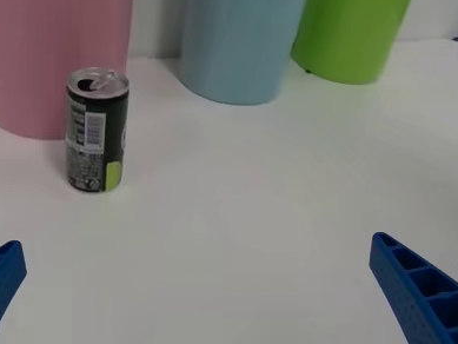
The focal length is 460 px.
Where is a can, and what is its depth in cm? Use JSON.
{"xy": [97, 106], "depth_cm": 37.6}
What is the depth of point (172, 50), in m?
0.71
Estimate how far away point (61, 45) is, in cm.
43.3
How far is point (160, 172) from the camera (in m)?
0.47
